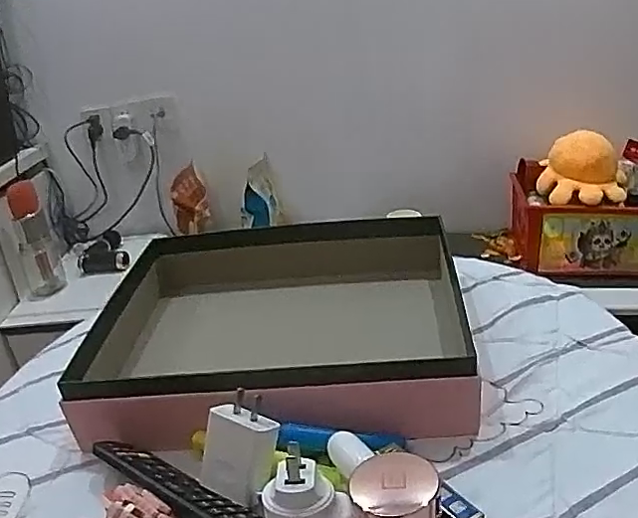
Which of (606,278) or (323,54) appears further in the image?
(323,54)

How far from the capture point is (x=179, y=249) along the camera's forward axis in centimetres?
60.0

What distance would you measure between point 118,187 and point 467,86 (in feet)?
2.860

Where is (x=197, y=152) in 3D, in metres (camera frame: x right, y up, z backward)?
(-0.296, 0.262, -1.460)

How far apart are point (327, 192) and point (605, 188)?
635 mm

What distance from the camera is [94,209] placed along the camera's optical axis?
1.537 metres

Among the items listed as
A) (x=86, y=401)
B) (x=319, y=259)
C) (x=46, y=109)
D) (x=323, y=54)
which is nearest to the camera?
(x=86, y=401)

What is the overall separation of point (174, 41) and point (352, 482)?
128.0cm

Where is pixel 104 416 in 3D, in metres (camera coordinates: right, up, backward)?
(-0.151, -0.101, -0.396)

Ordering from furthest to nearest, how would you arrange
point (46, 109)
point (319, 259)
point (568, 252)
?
point (46, 109), point (568, 252), point (319, 259)

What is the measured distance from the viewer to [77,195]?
152.7 cm

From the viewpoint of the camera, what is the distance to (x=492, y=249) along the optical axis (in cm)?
134.8

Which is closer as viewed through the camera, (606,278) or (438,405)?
(438,405)

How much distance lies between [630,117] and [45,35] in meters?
1.416

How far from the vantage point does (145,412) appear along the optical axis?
390 mm

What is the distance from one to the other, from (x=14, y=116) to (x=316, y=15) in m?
0.811

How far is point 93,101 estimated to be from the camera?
1434 millimetres

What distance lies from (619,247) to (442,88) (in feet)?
1.700

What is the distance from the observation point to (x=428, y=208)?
1446 millimetres

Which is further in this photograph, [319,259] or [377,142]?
[377,142]

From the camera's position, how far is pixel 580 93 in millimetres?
1277

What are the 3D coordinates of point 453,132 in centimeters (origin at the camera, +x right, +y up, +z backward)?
(29.6, 29.4, -136.1)

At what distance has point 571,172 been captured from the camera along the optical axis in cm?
117.5
